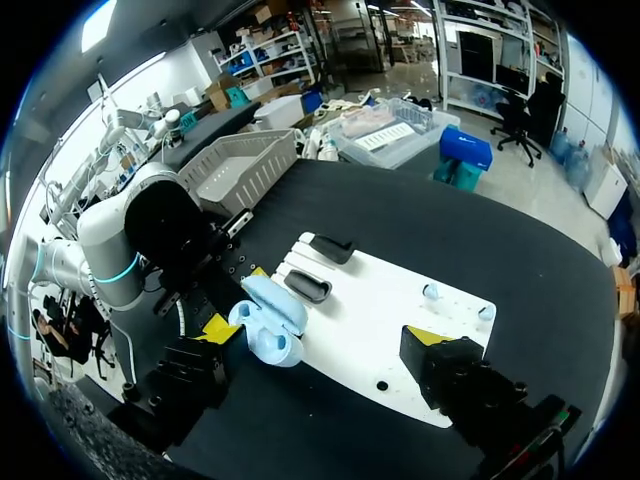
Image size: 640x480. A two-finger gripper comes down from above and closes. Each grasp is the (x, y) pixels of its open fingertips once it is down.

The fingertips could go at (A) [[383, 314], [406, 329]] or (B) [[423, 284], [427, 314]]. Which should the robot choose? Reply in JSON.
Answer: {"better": "B", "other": "misses"}

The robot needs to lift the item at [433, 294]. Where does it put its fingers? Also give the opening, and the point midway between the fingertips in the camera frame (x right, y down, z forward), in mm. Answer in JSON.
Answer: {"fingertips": [[414, 291], [442, 308]], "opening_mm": 40, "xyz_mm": [119, 56, 217]}

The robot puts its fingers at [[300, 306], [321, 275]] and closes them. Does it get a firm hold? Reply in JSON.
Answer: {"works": true}

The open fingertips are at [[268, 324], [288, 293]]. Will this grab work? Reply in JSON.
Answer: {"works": false, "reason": "finger_hits_object"}

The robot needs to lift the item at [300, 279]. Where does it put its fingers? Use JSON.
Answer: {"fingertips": [[301, 307], [321, 275]]}

